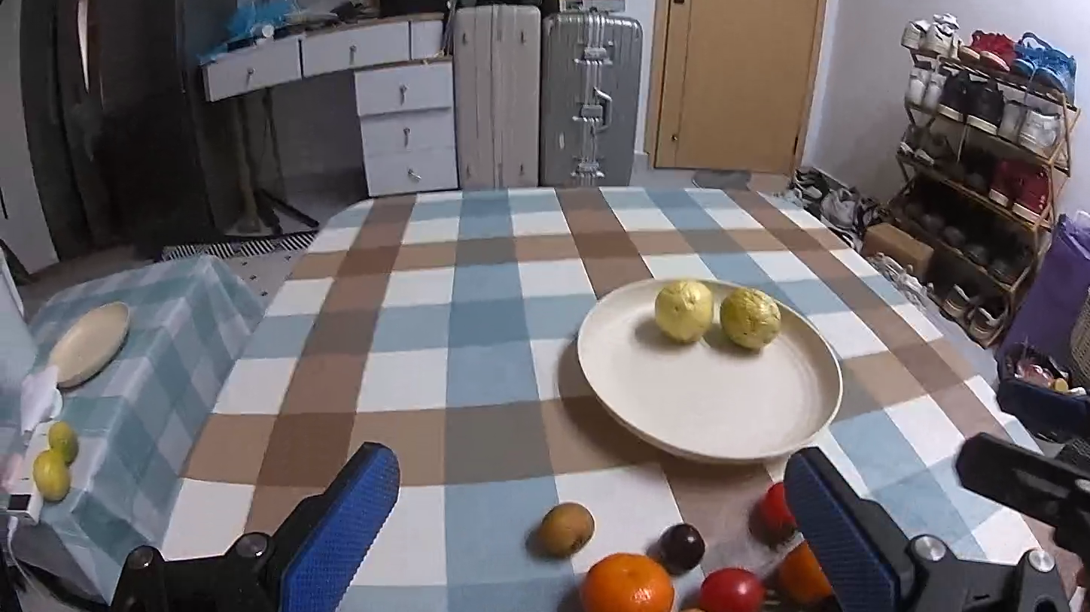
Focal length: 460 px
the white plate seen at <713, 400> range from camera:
317 mm
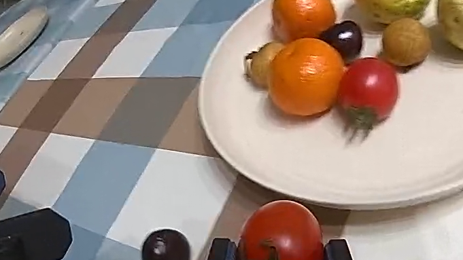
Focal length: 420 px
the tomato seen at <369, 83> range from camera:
193 mm
